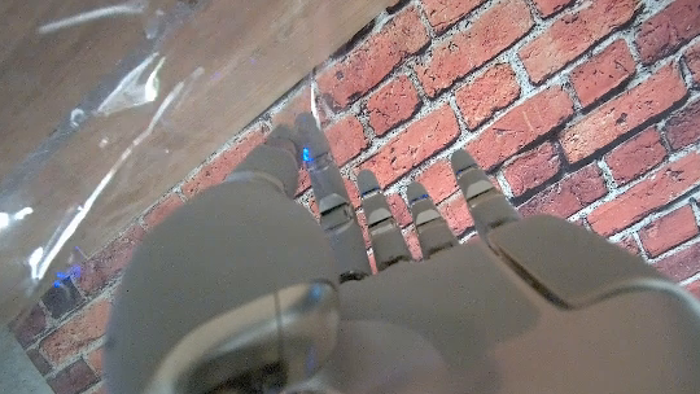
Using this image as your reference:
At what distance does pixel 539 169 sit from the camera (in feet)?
1.47

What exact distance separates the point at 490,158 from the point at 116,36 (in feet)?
1.50

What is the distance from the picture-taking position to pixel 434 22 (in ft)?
1.38

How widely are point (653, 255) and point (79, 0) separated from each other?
0.74m

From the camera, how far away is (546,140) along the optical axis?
0.44 m

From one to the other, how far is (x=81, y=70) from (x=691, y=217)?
774mm

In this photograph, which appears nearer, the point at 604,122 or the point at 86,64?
the point at 86,64

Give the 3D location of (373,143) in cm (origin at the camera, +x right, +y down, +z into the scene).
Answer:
(4.0, -8.0, 46.5)

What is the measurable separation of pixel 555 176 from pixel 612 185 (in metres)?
0.09

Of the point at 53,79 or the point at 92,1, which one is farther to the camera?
the point at 53,79

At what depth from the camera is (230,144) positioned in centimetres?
49.0

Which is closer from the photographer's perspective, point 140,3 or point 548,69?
point 140,3

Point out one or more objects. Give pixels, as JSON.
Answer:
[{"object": "clear crinkled cellophane sheet", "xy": [99, 125]}]

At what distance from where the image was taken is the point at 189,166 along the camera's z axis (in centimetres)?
48.1

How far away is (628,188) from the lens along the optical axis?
1.459ft

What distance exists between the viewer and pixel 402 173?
47.1 cm

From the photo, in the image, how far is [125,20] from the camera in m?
0.18

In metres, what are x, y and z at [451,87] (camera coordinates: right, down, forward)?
(0.158, -0.155, 0.437)
